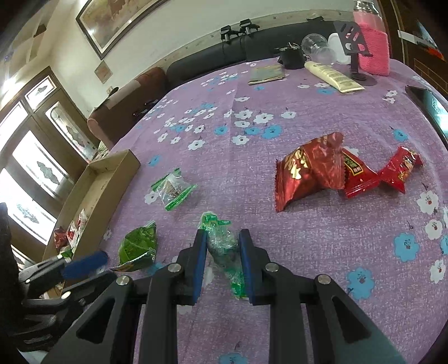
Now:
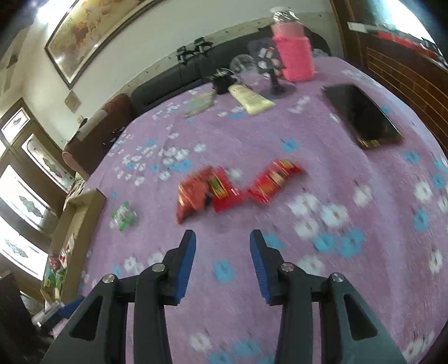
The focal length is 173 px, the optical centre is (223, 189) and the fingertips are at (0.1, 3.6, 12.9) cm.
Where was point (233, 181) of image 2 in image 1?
[361, 159]
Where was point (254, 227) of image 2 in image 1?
[389, 223]
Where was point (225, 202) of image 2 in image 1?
[360, 184]
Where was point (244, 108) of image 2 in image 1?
[332, 85]
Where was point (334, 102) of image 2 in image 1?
[423, 104]
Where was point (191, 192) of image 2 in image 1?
[322, 161]
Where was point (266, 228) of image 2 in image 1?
[402, 226]
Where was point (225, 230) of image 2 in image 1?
[357, 223]
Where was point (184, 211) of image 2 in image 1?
[298, 189]
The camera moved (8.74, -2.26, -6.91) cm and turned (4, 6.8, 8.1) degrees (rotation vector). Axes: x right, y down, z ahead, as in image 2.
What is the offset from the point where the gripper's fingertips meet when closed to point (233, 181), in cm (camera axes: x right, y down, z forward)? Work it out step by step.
Same point in image 1: (361, 159)
Lens distortion: too large to triangulate
Depth ≈ 20.8 cm
Right of the camera = (x - centre x) · depth / focal length = (233 - 223) · 20.8 / 173 = 1.2 cm
Down from the camera = (y - centre y) · depth / focal length = (181 - 189) · 20.8 / 173 = -1.0 cm
From the fingertips = (right, down, depth) - fingertips = (1.2, -1.0, 20.8) - (0.1, 3.6, 12.9) = (1.1, -4.6, 7.9) cm
If I closed now, would that point be between the fingertips? no
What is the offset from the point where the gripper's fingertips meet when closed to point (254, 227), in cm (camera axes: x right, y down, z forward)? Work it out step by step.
Same point in image 1: (389, 223)
Lens distortion: too large to triangulate
Depth ≈ 16.1 cm
Right of the camera ≈ 3.0 cm
Down from the camera ≈ 3.7 cm
From the fingertips = (right, down, depth) - fingertips = (3.0, 3.7, 16.1) - (0.1, 3.6, 12.9) = (2.9, 0.1, 3.2) cm
If I closed now, would that point be between the fingertips? no
